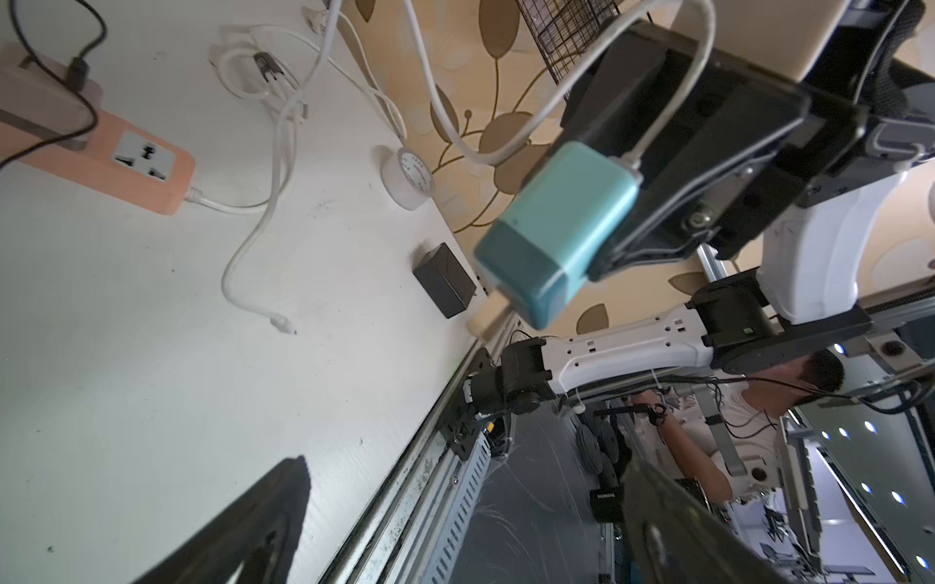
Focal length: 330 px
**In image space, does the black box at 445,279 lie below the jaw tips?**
no

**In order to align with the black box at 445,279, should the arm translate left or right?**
left

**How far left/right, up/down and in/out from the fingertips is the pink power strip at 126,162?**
left: 26.5 centimeters, up: 5.7 centimeters and forward: 20.7 centimeters

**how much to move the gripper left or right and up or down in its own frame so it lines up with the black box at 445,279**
left: 3.2 centimeters and down: 13.6 centimeters

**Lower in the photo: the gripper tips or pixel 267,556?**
pixel 267,556

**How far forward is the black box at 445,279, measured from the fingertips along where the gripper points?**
approx. 41.7 centimeters

